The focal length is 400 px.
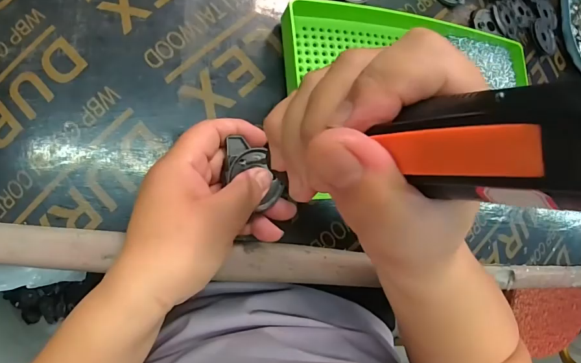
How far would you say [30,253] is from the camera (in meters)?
0.249

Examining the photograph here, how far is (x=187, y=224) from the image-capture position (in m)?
0.217

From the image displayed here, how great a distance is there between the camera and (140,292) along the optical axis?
205 mm

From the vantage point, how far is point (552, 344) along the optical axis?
2.764ft

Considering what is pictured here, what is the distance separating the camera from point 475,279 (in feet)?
0.737

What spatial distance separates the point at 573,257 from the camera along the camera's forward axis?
1.394 ft

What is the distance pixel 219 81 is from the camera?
0.969 feet

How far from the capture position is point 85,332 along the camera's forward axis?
204mm
